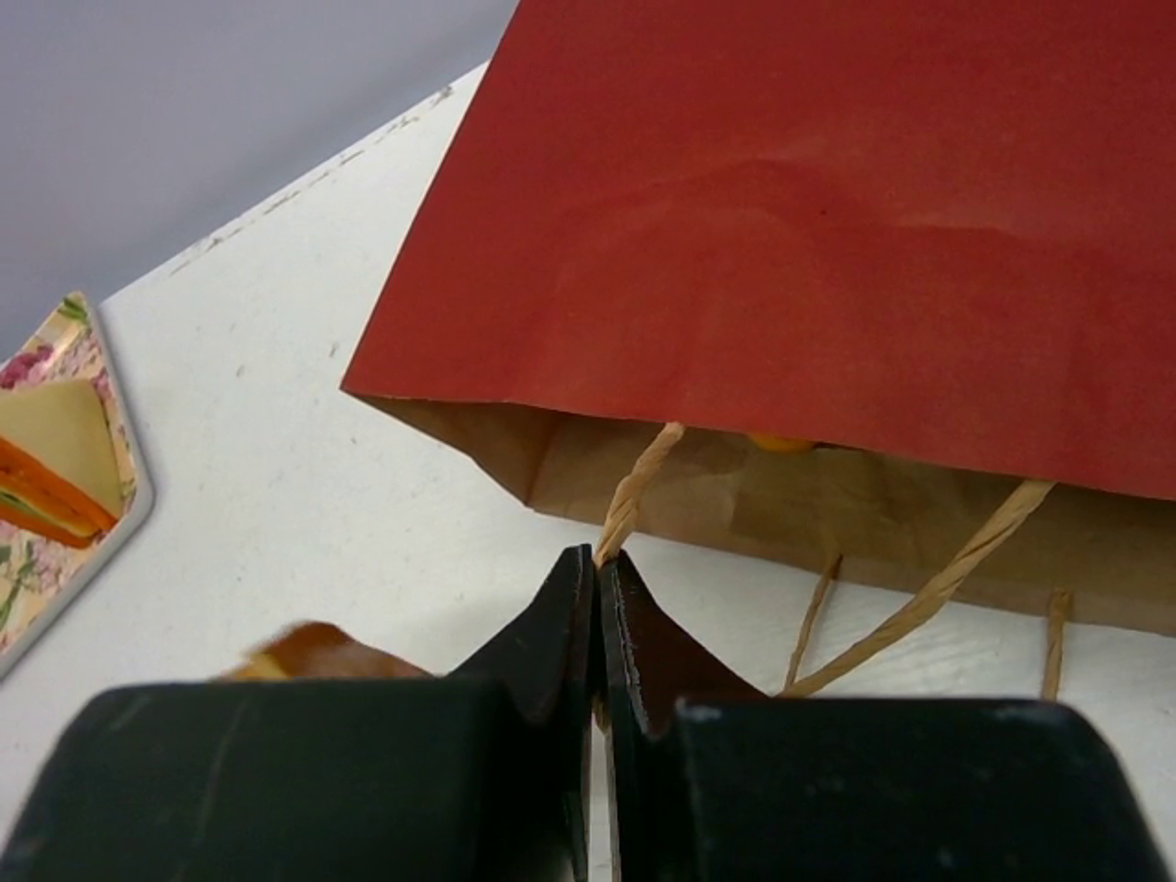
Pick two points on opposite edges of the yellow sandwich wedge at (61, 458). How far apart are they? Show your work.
Physical size ≈ 11.3 cm
Edges: (61, 383), (61, 541)
Size in pixels = 541 - 383 = 158 px
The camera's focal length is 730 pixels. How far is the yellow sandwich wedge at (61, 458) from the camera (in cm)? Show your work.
Depth = focal length × physical size / size in pixels = 730 × 11.3 / 158 = 52.2 cm
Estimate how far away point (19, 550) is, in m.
0.542
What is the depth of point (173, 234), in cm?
61.7
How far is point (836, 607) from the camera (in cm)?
26.7
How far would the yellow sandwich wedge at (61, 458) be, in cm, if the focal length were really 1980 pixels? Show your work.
Depth = focal length × physical size / size in pixels = 1980 × 11.3 / 158 = 141.6 cm
